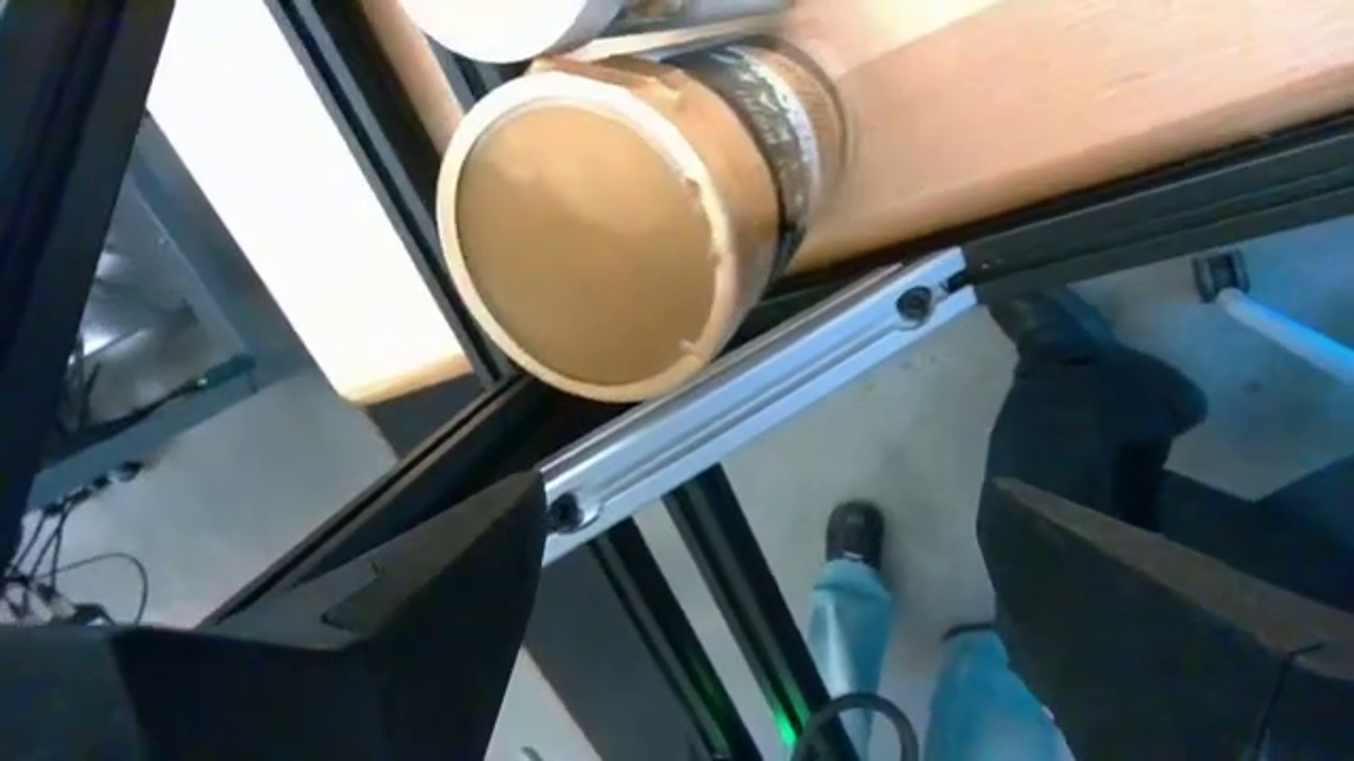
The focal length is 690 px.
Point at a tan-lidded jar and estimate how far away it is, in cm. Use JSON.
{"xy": [642, 170], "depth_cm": 10.8}
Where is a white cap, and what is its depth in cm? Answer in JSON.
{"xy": [491, 30], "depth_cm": 11.0}
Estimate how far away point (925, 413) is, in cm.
113.7
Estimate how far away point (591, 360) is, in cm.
13.2
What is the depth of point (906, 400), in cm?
114.0
